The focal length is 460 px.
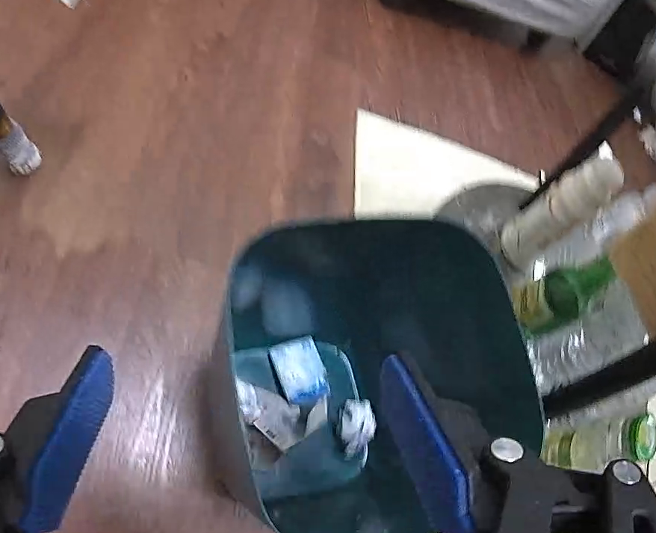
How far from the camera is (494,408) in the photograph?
14.20 inches

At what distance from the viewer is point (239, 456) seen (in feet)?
0.848

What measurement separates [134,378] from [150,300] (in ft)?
0.334

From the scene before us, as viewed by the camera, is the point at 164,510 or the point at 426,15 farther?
the point at 426,15

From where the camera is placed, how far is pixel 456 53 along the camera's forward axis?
1.041m

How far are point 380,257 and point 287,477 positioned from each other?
0.285m

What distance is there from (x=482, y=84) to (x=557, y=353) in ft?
2.505

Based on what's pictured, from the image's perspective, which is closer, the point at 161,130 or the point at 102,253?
the point at 102,253

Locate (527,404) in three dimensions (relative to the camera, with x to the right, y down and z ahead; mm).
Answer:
(158, 106, 322)

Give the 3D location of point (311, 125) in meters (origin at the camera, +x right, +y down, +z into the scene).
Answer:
(-0.024, -0.236, 0.751)

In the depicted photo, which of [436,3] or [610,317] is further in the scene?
[436,3]

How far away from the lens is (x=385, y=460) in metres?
0.518

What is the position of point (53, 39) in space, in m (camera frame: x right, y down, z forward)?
(-0.487, -0.416, 0.651)

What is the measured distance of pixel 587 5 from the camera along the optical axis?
1004 millimetres

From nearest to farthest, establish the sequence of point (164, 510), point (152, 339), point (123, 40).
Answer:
point (164, 510) → point (152, 339) → point (123, 40)

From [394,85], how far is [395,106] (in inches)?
2.53

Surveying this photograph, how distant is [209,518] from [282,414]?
0.150m

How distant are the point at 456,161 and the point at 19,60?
82.7cm

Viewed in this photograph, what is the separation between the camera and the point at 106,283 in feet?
1.711

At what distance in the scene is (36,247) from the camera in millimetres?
503

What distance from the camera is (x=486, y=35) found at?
45.79 inches

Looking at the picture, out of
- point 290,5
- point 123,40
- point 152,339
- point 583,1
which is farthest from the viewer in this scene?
point 583,1

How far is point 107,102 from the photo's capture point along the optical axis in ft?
2.073
